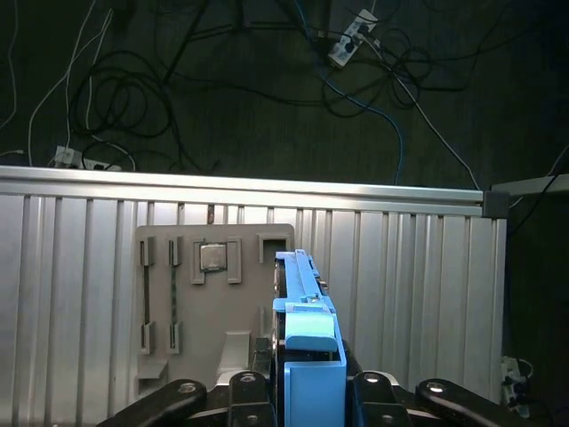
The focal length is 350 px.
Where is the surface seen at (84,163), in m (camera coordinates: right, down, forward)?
(-0.714, -0.197, 1.248)

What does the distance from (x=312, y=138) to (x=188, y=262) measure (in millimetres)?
965

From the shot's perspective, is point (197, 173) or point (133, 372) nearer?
point (133, 372)

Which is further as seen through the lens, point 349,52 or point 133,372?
point 349,52

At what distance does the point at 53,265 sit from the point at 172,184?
0.608 ft

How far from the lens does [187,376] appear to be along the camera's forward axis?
457mm

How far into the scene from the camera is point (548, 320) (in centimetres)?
137.8

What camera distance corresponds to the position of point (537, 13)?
4.505 ft

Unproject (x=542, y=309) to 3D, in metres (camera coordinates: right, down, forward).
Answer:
(1.022, 0.360, 1.377)

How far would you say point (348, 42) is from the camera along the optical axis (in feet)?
4.278

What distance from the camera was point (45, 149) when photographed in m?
1.255

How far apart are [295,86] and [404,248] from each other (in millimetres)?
994

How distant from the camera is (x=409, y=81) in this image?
134.2cm

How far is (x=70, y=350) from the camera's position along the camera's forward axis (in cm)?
45.4

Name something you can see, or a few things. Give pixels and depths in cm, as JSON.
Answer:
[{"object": "disk", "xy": [306, 308], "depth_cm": 12.2}, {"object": "grey fixture tray", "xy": [214, 297], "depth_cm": 45.9}]

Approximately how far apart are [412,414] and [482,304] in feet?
1.527

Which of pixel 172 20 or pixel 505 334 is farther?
pixel 505 334

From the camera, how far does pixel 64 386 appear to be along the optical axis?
0.454 metres
